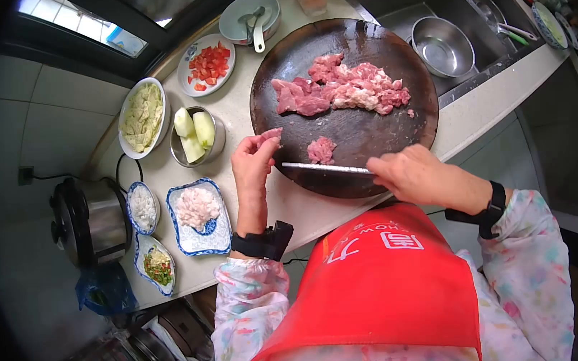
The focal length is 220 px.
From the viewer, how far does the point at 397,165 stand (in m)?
0.250

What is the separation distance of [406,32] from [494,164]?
4.223ft

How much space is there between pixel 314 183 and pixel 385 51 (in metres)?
0.314

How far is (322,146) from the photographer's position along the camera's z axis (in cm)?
38.7

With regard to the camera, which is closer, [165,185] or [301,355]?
[301,355]

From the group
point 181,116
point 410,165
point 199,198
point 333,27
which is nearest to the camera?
point 410,165

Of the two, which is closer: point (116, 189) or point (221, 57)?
point (221, 57)

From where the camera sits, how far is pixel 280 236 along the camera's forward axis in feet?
1.153

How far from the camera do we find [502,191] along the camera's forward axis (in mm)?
178

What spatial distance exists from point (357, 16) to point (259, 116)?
35.5 cm

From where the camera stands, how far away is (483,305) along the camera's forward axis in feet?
0.366

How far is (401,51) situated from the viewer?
359 millimetres

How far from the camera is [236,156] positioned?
0.341 metres

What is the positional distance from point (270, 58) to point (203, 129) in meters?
0.216

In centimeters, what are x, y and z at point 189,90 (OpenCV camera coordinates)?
(-25.8, -22.6, 48.8)

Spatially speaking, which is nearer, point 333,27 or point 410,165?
point 410,165

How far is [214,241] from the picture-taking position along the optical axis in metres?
0.508

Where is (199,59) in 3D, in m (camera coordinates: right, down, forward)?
(-0.243, -0.312, 0.480)

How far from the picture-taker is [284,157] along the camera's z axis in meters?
0.421

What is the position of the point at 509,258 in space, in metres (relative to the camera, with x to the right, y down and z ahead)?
(0.286, 0.108, 0.163)

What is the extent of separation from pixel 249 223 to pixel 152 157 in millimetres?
450

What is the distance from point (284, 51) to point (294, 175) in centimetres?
26.7

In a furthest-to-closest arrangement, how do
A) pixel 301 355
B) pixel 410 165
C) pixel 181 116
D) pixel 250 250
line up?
pixel 181 116
pixel 250 250
pixel 410 165
pixel 301 355
